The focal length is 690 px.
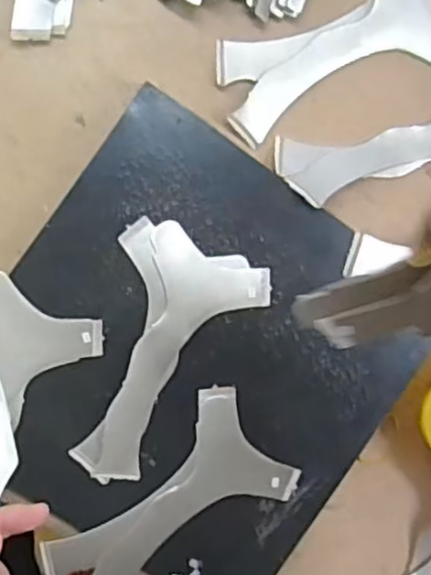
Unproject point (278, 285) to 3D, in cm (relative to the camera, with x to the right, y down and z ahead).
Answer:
(4.6, -0.2, 52.4)

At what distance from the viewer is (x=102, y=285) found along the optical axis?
1.631 ft

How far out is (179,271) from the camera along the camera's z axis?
0.502 metres

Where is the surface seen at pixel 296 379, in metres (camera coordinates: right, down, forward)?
(0.060, 0.070, 0.535)

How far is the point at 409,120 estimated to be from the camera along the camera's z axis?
547 millimetres

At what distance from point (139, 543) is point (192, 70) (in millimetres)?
359

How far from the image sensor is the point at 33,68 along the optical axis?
493mm

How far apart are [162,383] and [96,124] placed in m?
0.199

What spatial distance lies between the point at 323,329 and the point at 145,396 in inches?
7.16

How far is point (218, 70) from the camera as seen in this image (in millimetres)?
519

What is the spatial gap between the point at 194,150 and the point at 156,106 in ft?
0.136

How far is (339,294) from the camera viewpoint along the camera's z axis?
1.188 feet

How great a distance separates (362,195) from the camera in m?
0.546

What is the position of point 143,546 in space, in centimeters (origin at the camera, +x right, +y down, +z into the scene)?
(-5.6, 19.6, 52.4)

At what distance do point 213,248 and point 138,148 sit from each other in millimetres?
91

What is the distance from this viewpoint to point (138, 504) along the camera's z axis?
518 mm

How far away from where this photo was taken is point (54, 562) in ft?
1.651

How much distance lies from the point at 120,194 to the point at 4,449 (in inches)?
8.15
